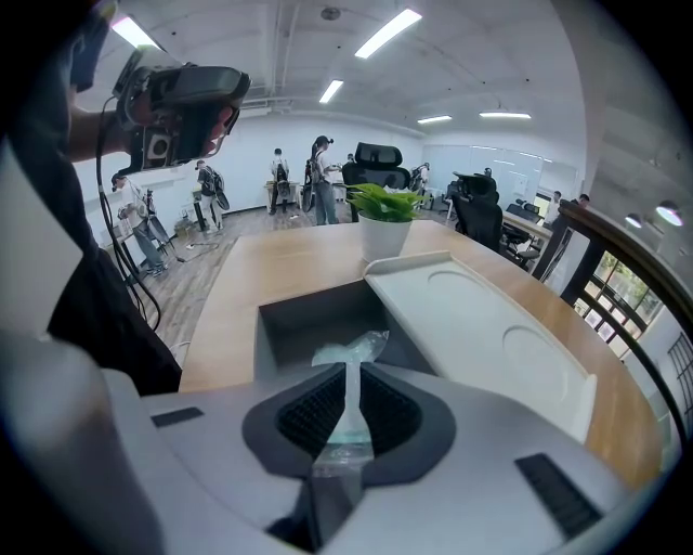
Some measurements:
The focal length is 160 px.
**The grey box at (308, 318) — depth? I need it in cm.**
Its depth is about 19.2 cm.

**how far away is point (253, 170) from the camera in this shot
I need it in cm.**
I'd say 368.4 cm.

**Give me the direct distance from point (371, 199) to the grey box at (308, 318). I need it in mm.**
Looks like 221 mm.

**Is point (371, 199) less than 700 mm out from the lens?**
yep

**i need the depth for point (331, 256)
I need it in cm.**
37.8 cm or so.

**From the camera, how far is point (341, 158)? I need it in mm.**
The depth is 4142 mm.

